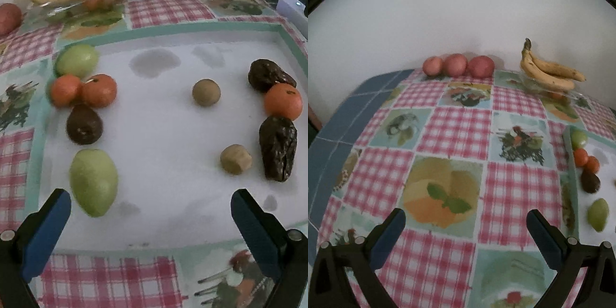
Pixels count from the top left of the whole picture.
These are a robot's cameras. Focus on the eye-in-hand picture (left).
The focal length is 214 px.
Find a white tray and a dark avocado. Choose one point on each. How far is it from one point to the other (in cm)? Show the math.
White tray: at (167, 125), depth ~ 20.1 cm
Dark avocado: at (84, 124), depth ~ 18.2 cm
Offset across the image ~ 7.4 cm
Depth offset = 20.1 - 18.2 = 1.9 cm
Total distance = sqrt(offset across the image**2 + depth offset**2) = sqrt(7.4**2 + 1.9**2) = 7.6 cm
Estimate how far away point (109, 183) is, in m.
0.152
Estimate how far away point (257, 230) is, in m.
0.075
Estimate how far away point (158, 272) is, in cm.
14.2
